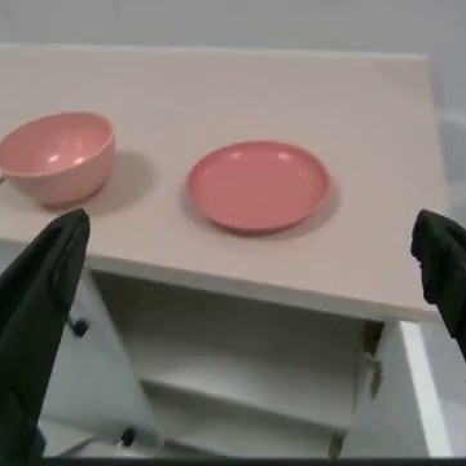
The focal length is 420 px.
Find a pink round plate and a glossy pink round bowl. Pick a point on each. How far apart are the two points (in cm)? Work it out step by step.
Pink round plate: at (259, 181), depth ≈ 52.3 cm
Glossy pink round bowl: at (55, 153), depth ≈ 56.1 cm
Offset in the image plane ≈ 27.2 cm
Depth offset = 56.1 - 52.3 = 3.8 cm
Straight-line distance = √(offset in the image plane² + depth offset²) = √(27.2² + 3.8²) = 27.5 cm
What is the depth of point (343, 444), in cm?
70.4
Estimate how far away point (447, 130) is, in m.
0.832
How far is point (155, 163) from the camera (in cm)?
57.2
